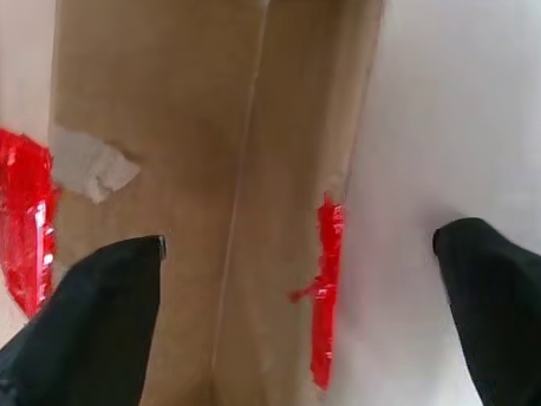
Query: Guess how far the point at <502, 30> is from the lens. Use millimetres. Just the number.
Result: 98
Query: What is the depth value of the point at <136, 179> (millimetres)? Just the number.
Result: 127
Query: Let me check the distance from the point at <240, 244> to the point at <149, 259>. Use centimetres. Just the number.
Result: 6
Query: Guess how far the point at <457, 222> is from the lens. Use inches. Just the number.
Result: 4
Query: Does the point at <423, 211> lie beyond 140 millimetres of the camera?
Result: no
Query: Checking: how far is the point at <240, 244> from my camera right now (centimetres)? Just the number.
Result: 15
